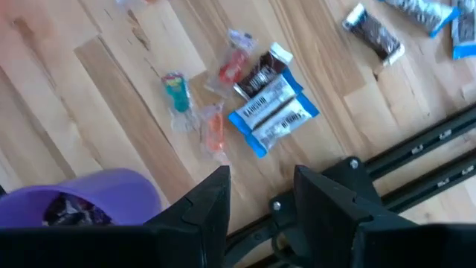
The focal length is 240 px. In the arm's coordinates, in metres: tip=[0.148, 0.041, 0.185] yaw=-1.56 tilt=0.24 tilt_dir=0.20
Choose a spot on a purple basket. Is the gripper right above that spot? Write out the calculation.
Purple basket: pixel (90, 197)
Where the gripper would land: (258, 130)
Offset right in the image ≈ -0.142 m
Offset up in the image ≈ -0.046 m
Image right, in the arm's axes = (cos(yaw), sin(yaw)) = (cos(-1.56), sin(-1.56)) = (0.011, -1.000)
Image up, in the arm's axes = (-sin(yaw), cos(yaw)) = (1.000, 0.011)
Move = offset right × image right + offset up × image up = -0.142 × (0.011, -1.000) + (-0.046) × (1.000, 0.011) = (-0.048, 0.141) m
Target = tip + move = (0.148, 0.041) + (-0.048, 0.141) = (0.100, 0.182) m
Length of the move = √((-0.048)² + 0.141²) = 0.149 m
Lined up (within 0.02 m)? 0.149 ≥ 0.02, so no
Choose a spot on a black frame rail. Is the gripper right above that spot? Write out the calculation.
Black frame rail: pixel (416, 149)
Where the gripper would land: (258, 130)
Offset right in the image ≈ 0.195 m
Offset up in the image ≈ -0.024 m
Image right, in the arm's axes = (cos(yaw), sin(yaw)) = (cos(-1.56), sin(-1.56)) = (0.011, -1.000)
Image up, in the arm's axes = (-sin(yaw), cos(yaw)) = (1.000, 0.011)
Move = offset right × image right + offset up × image up = 0.195 × (0.011, -1.000) + (-0.024) × (1.000, 0.011) = (-0.022, -0.195) m
Target = tip + move = (0.148, 0.041) + (-0.022, -0.195) = (0.126, -0.154) m
Length of the move = √((-0.022)² + (-0.195)²) = 0.196 m
Lined up (within 0.02 m)? 0.196 ≥ 0.02, so no
